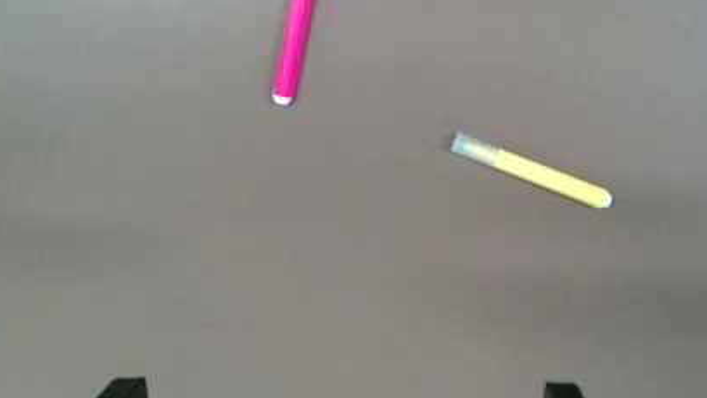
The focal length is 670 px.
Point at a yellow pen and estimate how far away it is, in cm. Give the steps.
Pixel: (522, 168)
Opposite edges: (453, 141), (611, 202)
Apparent span = √((611 - 453)² + (202 - 141)²) = 169 px
True span ≈ 13.5 cm
Depth = focal length · true span / apparent span = 670 · 13.5 / 169 = 53.5 cm
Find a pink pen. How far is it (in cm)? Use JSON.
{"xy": [299, 12], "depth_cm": 50.7}
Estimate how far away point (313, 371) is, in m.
0.563
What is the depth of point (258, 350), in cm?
56.0
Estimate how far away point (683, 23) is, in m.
0.513
